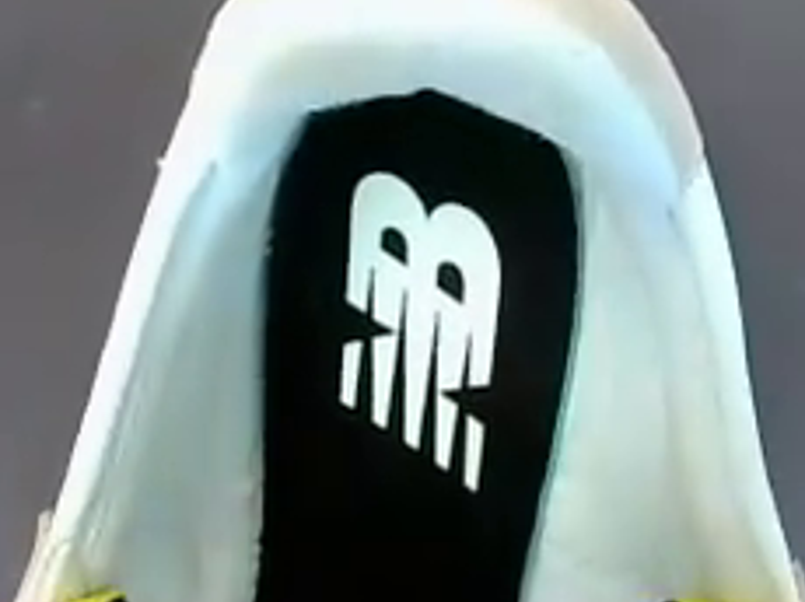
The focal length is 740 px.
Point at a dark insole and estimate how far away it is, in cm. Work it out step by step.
Position in the image: (411, 491)
Edge pixels: (263, 500), (536, 509)
Size in the image = √((536 - 263)² + (509 - 500)²) = 273 px
Actual size ≈ 5.3 cm
Depth = focal length · actual size / size in the image = 740 · 5.3 / 273 = 14.4 cm
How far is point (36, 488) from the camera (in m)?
0.192
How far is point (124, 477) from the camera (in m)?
0.104
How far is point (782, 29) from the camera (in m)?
0.162
